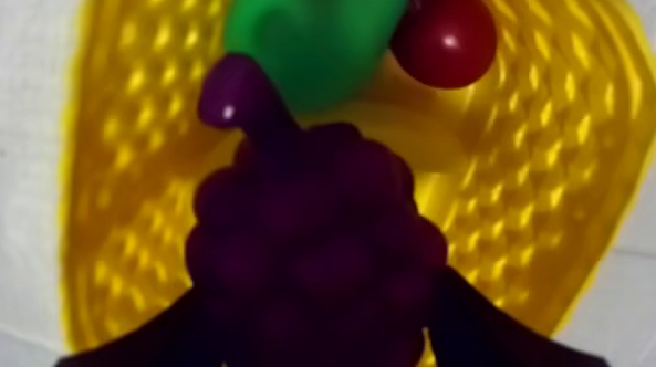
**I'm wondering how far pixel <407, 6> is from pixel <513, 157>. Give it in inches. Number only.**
3.3

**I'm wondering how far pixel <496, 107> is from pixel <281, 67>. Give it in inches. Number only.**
4.2

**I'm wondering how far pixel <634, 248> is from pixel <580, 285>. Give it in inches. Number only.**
6.8

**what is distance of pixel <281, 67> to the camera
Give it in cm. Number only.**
14.8

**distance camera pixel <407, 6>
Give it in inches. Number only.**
6.2

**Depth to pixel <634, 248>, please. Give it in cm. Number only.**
25.1

